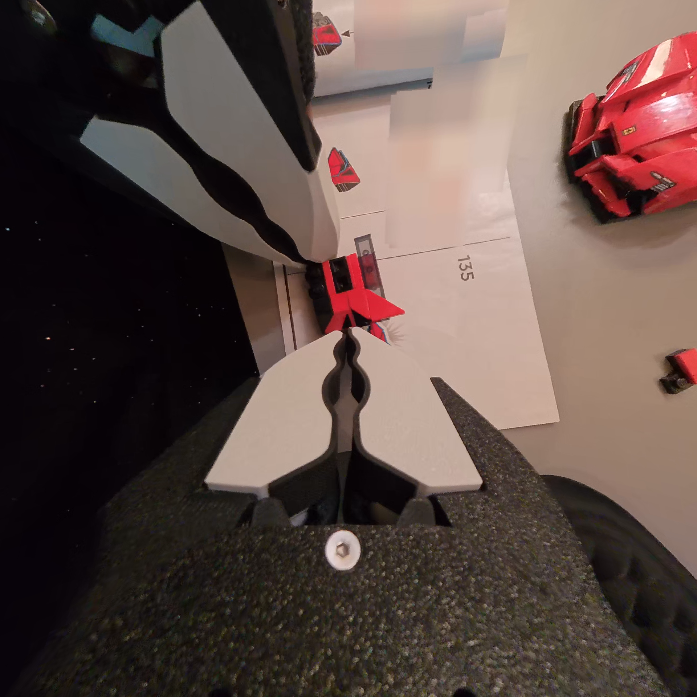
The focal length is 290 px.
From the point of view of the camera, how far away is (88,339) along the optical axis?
13.1 cm

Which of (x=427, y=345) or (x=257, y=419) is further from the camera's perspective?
(x=427, y=345)

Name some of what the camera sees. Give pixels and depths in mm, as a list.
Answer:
- subassembly (349, 298): 132 mm

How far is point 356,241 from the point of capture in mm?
152

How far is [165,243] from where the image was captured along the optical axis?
0.509 feet

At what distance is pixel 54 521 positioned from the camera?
0.12 m

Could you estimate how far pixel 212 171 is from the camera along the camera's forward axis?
104mm

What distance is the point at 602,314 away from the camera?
0.472 feet

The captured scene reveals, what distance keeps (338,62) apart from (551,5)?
122 mm

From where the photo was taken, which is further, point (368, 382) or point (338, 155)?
point (338, 155)

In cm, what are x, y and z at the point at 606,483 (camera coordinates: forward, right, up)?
(13.8, 12.1, -6.4)

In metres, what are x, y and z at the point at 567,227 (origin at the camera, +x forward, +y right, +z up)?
(0.148, 0.111, 0.061)

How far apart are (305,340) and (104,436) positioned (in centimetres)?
10.0

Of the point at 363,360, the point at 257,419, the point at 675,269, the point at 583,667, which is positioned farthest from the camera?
the point at 675,269

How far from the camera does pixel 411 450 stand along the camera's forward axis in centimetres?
7.2

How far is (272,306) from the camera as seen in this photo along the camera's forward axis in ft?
0.50

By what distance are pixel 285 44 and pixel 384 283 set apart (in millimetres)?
97

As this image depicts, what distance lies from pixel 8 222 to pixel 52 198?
0.03 meters
